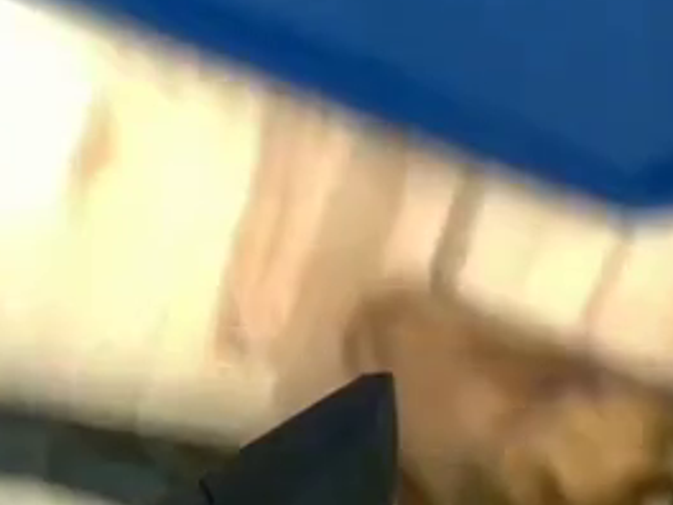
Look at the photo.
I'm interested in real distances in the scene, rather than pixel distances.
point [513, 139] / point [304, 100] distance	8.5 centimeters
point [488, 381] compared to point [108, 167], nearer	point [488, 381]
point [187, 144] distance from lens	31.6 centimeters
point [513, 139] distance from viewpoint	33.6 centimeters
